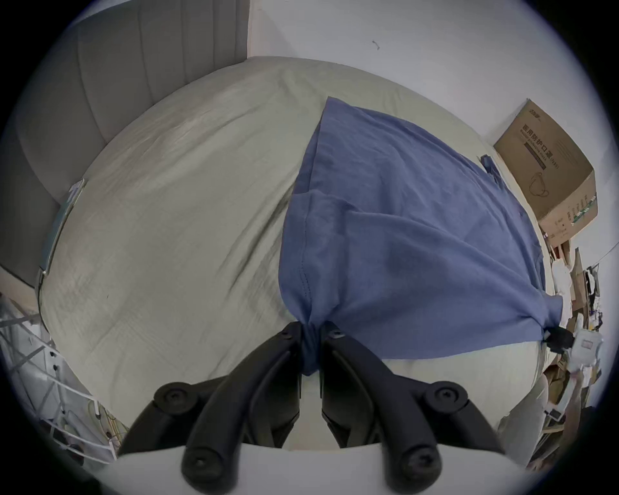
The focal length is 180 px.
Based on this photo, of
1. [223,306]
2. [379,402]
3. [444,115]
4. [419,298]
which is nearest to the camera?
[379,402]

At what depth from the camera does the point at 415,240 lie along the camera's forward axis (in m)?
0.16

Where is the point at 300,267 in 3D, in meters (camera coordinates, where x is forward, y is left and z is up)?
(0.135, 0.007, -0.014)

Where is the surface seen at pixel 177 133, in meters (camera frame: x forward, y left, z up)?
(0.187, 0.194, 0.168)

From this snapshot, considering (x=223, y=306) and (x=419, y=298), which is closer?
(x=223, y=306)

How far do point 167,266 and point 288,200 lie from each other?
0.391ft

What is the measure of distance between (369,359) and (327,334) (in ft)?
0.09

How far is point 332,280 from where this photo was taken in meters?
0.14

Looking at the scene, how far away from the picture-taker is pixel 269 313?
0.396ft

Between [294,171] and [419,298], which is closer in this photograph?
[419,298]

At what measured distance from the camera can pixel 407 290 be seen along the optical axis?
14.5 cm

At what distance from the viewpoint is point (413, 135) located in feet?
0.85

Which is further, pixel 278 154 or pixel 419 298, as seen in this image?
pixel 278 154

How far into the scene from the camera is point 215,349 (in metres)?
0.10

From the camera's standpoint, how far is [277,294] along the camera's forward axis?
127 millimetres

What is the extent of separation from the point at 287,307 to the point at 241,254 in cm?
5.3

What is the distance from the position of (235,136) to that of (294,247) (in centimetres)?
16.8

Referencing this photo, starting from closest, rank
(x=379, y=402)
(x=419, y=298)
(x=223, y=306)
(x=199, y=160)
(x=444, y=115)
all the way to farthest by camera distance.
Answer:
(x=379, y=402)
(x=223, y=306)
(x=419, y=298)
(x=199, y=160)
(x=444, y=115)

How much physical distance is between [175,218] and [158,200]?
0.04m

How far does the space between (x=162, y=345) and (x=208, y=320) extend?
0.147ft

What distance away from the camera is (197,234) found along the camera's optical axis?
5.25 inches

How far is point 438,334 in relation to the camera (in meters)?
0.14

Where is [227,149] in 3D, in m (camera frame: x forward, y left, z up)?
(0.179, 0.096, 0.116)
